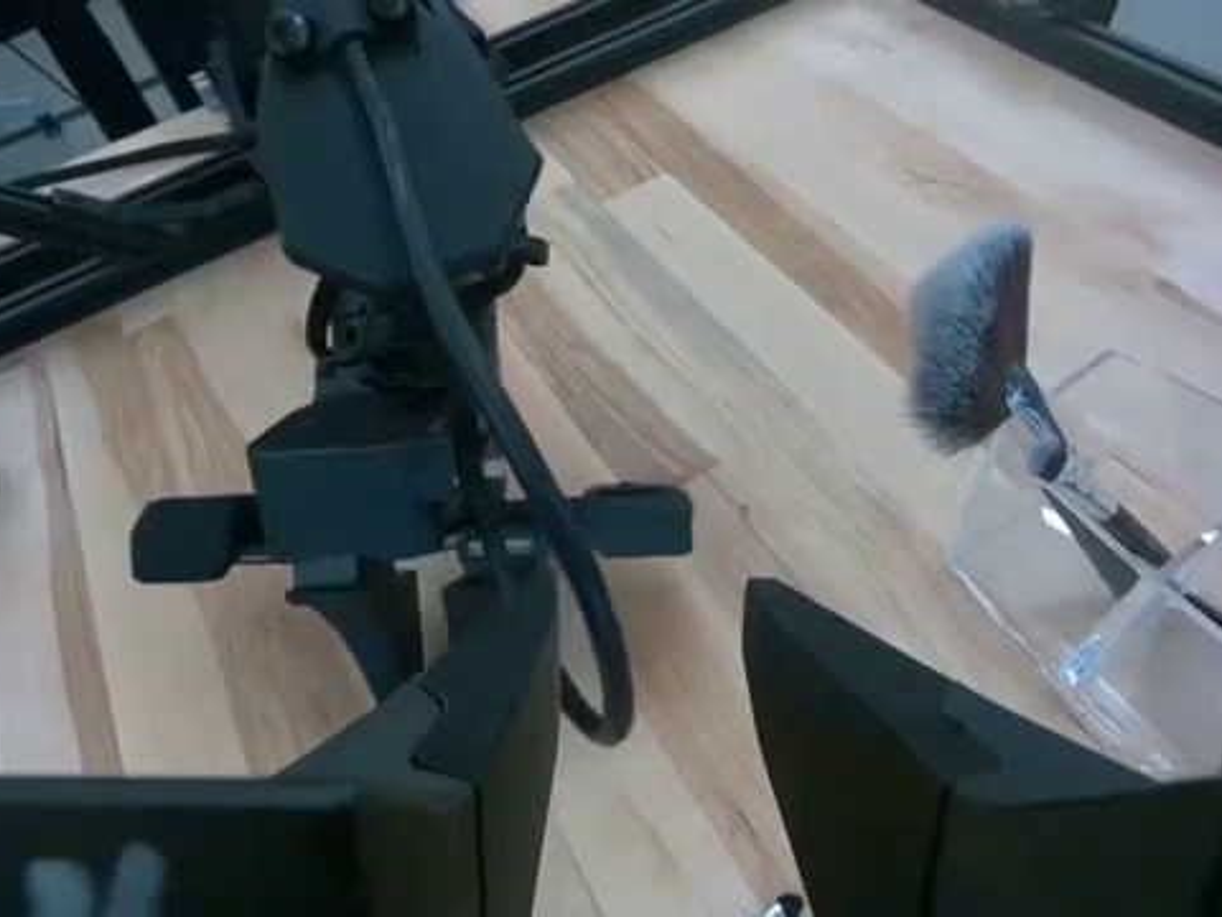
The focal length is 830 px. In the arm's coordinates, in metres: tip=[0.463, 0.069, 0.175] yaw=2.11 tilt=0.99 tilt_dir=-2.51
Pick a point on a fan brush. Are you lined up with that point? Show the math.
Fan brush: pixel (968, 322)
Spot straight below the gripper: (688, 869)
Error right in the image: about 0.081 m
Error up in the image: about 0.100 m
Image right, in the arm's axes = (cos(yaw), sin(yaw)) = (cos(2.11), sin(2.11)) = (-0.513, 0.858)
Image up, in the arm's axes = (-sin(yaw), cos(yaw)) = (-0.858, -0.513)
Move = error right * image right + error up * image up = 0.081 * (-0.513, 0.858) + 0.100 * (-0.858, -0.513) = (-0.127, 0.018) m
Target = tip + move = (0.463, 0.069) + (-0.127, 0.018) = (0.336, 0.087) m
Length of the move = sqrt((-0.127)^2 + 0.018^2) = 0.128 m
Lined up (within 0.02 m)? 0.128 >= 0.02, so no
